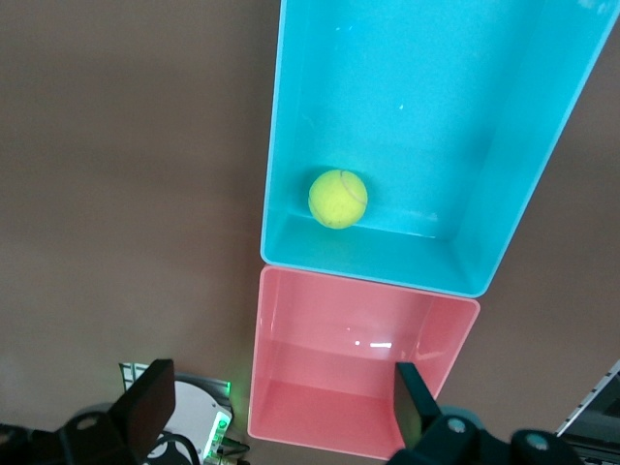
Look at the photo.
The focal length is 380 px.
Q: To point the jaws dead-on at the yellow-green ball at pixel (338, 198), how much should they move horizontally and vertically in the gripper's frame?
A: 4.0 centimeters to the right, 7.0 centimeters up
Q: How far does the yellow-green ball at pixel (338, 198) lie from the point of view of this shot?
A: 39.4 centimeters
